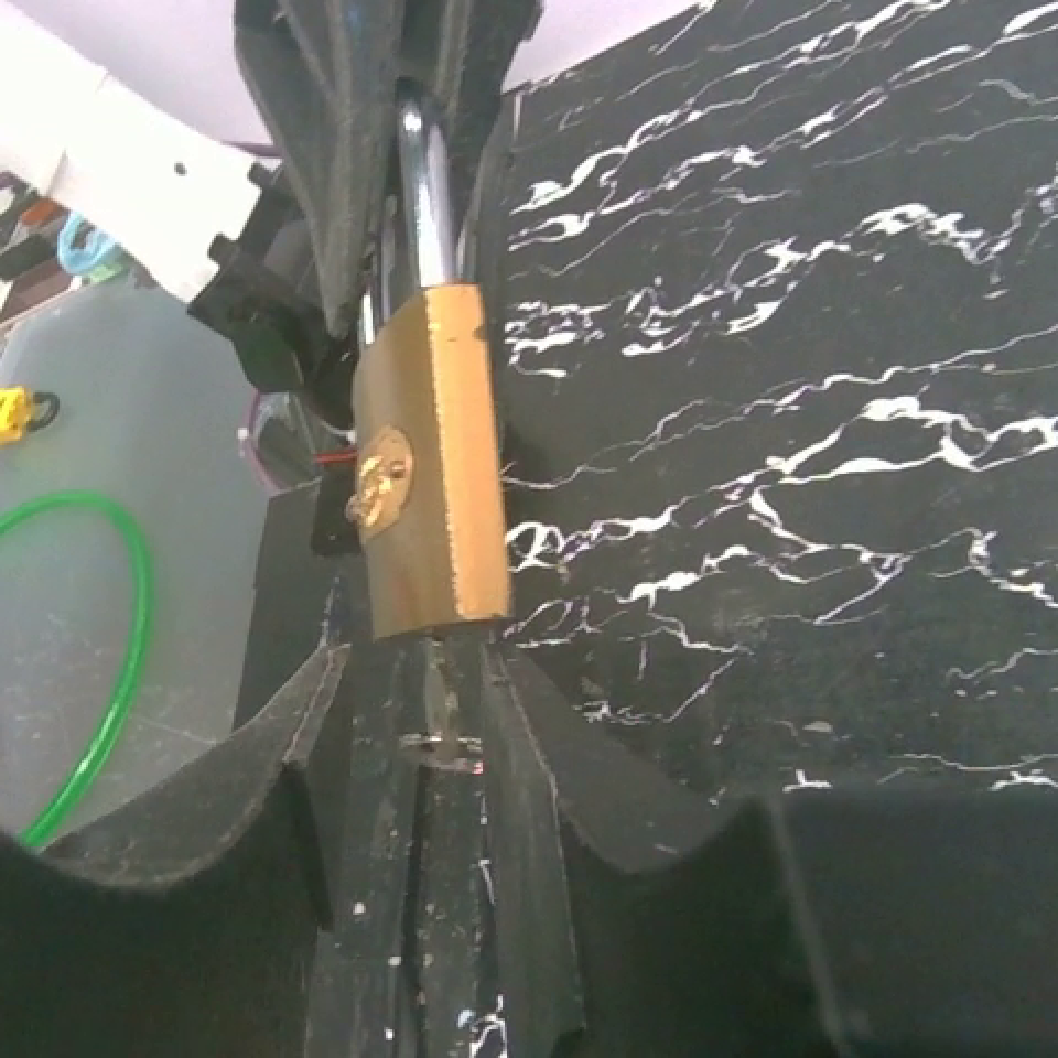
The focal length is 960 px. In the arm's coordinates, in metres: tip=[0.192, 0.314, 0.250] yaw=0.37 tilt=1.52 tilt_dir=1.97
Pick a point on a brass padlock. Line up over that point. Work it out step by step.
Brass padlock: pixel (424, 512)
Where the gripper would land: (417, 661)
Error right in the picture: about 0.011 m
Error up in the picture: about 0.013 m
Picture right, in the arm's axes = (cos(yaw), sin(yaw)) = (cos(0.37), sin(0.37)) = (0.932, 0.362)
Picture up, in the arm's axes = (-sin(yaw), cos(yaw)) = (-0.362, 0.932)
Move = error right * picture right + error up * picture up = 0.011 * (0.932, 0.362) + 0.013 * (-0.362, 0.932) = (0.006, 0.016) m
New position = tip + move = (0.192, 0.314) + (0.006, 0.016) = (0.198, 0.330) m
Distance to move = sqrt(0.006^2 + 0.016^2) = 0.017 m
Lined up already (within 0.02 m)? 0.017 < 0.02, so yes
